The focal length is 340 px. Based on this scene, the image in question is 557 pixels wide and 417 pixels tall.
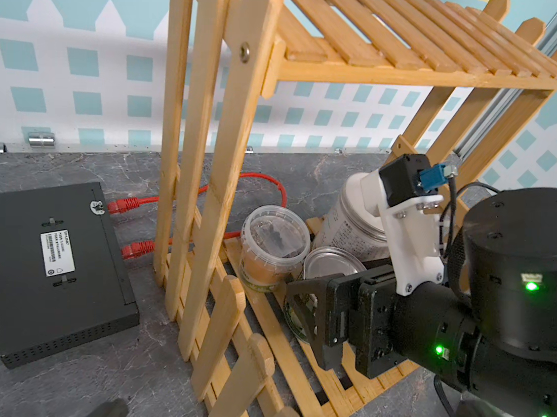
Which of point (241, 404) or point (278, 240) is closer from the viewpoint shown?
point (241, 404)

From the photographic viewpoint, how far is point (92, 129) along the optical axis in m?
0.462

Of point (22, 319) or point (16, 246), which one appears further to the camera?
point (16, 246)

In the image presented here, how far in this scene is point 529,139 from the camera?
0.711m

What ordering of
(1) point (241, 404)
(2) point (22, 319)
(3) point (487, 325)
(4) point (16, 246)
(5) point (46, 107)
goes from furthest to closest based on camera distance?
(5) point (46, 107) → (4) point (16, 246) → (2) point (22, 319) → (1) point (241, 404) → (3) point (487, 325)

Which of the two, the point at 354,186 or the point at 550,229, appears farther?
the point at 354,186

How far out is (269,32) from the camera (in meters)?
0.121

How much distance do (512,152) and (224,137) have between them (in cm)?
79.9

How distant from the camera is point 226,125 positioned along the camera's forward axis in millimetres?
155

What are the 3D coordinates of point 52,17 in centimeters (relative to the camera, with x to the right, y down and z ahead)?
(-23.1, -18.2, 36.6)

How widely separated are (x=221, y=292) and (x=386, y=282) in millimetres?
118

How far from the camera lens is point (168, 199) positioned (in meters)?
0.271

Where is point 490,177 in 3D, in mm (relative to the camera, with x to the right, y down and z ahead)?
(495, -66, 786)

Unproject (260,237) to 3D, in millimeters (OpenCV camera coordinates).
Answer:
(-17, 27, 331)

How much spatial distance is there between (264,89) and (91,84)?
1.233 feet

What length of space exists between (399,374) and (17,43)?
0.517 meters

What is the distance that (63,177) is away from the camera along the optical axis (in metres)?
0.400

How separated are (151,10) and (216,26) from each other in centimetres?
30.2

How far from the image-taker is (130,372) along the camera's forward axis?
290 mm

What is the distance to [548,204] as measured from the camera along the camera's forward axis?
16.0cm

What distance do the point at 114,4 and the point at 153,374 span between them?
35.7cm

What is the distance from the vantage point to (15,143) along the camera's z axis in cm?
43.2

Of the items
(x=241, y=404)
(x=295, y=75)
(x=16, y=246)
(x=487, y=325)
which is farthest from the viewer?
(x=16, y=246)
